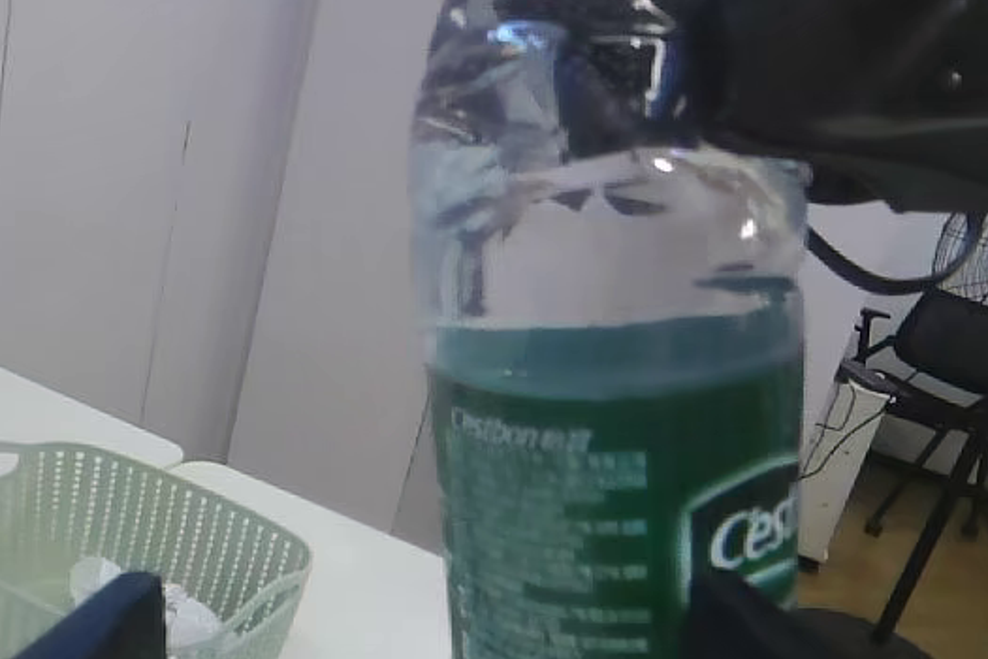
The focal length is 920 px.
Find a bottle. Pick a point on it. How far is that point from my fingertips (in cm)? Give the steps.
Where the fingertips would meet: at (426, 636), depth ≈ 12.0 cm
Bottle: at (608, 260), depth ≈ 12.3 cm
Ahead = object depth - fingertip depth = 12.3 - 12.0 = 0.3 cm
Right of the fingertips ≈ 2.4 cm
Down from the fingertips ≈ -4.9 cm
Distance = sqrt(ahead^2 + right^2 + down^2) = sqrt(0.3^2 + 2.4^2 + (-4.9)^2) = 5.5 cm
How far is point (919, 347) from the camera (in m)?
2.416
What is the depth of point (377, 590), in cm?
69.2
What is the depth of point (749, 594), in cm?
10.8
